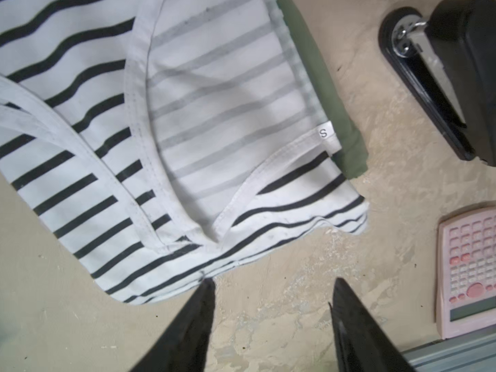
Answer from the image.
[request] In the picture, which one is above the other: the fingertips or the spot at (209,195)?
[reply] the spot at (209,195)
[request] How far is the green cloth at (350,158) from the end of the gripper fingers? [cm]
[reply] 12.6 centimeters
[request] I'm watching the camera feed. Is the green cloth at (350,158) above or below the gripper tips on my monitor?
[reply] above
